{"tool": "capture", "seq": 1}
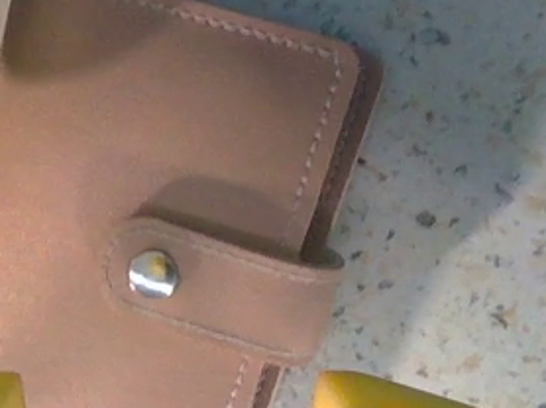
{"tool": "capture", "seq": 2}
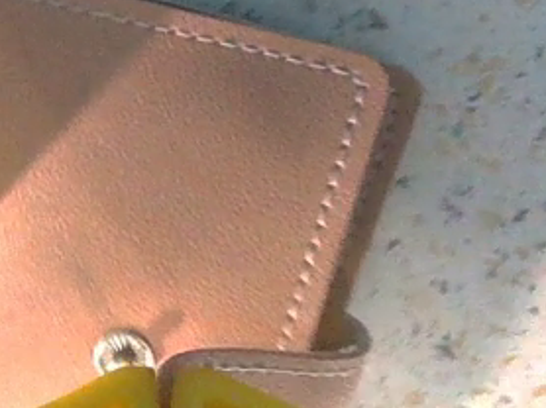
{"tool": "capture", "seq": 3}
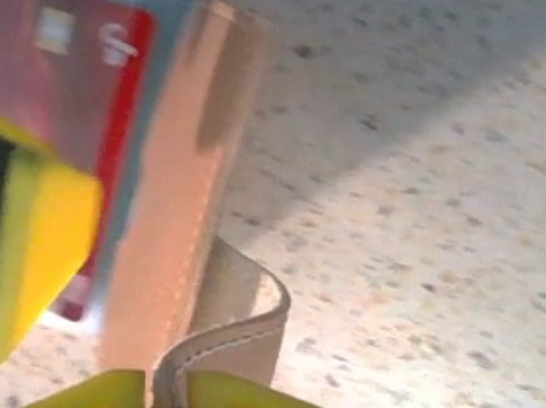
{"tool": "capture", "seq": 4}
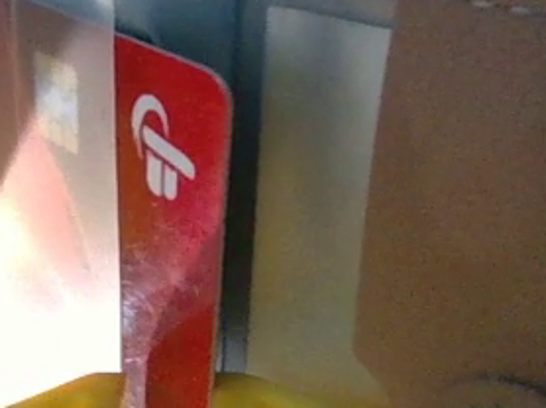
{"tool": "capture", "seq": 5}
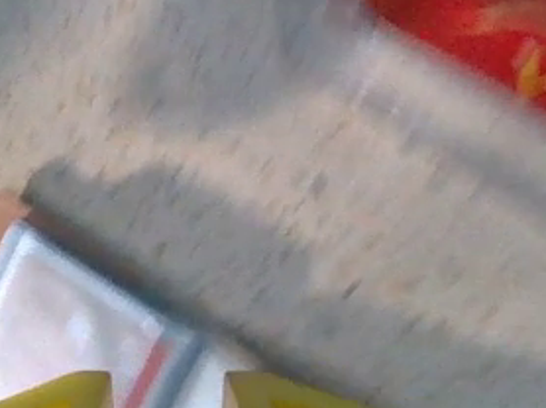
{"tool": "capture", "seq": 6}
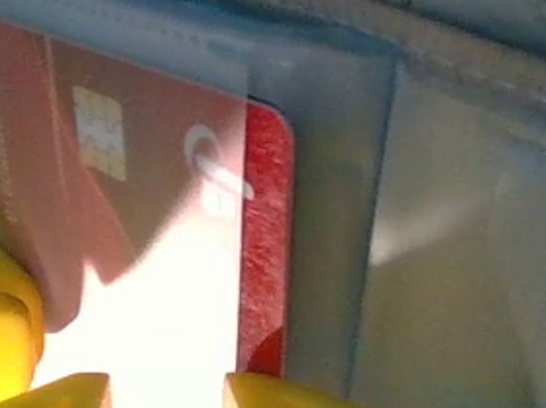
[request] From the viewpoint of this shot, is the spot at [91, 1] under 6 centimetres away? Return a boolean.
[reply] false
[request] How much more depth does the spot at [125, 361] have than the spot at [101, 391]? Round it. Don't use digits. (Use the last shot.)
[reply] three centimetres
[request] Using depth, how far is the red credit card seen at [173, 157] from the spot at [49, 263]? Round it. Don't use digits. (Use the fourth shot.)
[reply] three centimetres
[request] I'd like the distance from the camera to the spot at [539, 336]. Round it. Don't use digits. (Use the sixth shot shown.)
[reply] seven centimetres
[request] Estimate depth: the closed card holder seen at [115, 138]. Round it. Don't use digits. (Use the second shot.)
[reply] eleven centimetres
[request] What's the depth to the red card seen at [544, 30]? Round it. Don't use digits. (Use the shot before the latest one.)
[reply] seventeen centimetres
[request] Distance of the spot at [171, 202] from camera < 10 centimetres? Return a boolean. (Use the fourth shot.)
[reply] true
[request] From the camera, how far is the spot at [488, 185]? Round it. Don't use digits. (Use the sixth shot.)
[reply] seven centimetres
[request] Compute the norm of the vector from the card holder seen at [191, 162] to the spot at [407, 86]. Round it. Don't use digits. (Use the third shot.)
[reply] six centimetres
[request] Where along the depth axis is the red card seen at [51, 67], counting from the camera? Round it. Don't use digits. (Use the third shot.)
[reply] nineteen centimetres
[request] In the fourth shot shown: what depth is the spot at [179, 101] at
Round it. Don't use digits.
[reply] seven centimetres
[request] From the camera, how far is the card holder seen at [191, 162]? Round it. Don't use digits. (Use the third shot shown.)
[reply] twenty centimetres
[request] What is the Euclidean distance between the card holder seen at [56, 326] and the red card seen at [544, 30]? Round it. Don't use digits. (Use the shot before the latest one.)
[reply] fifteen centimetres
